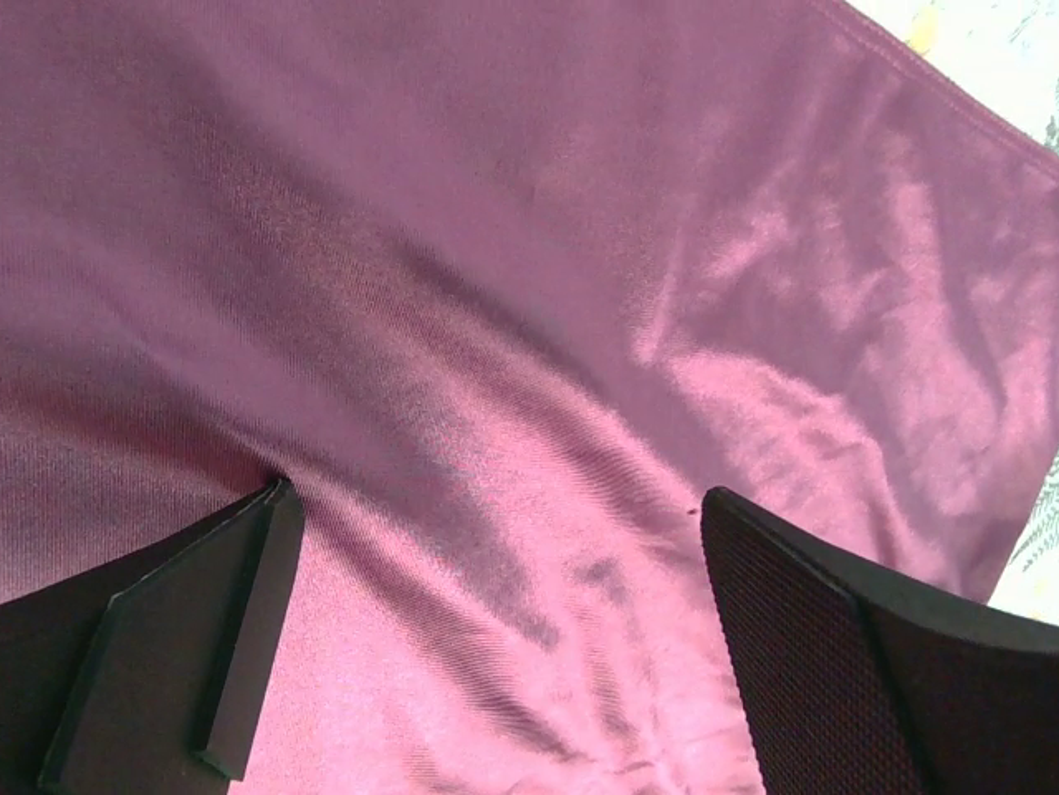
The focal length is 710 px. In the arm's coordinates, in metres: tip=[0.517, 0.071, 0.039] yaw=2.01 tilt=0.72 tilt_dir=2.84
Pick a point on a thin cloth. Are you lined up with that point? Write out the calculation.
Thin cloth: at (523, 265)
Going straight down, the gripper lands at: (445, 454)
Error right in the picture ≈ 0.020 m
Error up in the picture ≈ 0.043 m
Picture right, in the arm's axes = (cos(yaw), sin(yaw)) = (cos(2.01), sin(2.01)) = (-0.425, 0.905)
Picture up, in the arm's axes = (-sin(yaw), cos(yaw)) = (-0.905, -0.425)
Move = error right * picture right + error up * picture up = 0.020 * (-0.425, 0.905) + 0.043 * (-0.905, -0.425) = (-0.047, 0.000) m
Goal = tip + move = (0.517, 0.071) + (-0.047, 0.000) = (0.470, 0.071) m
Length of the move = sqrt((-0.047)^2 + 0.000^2) = 0.047 m
Lined up (within 0.02 m)? 0.047 >= 0.02, so no
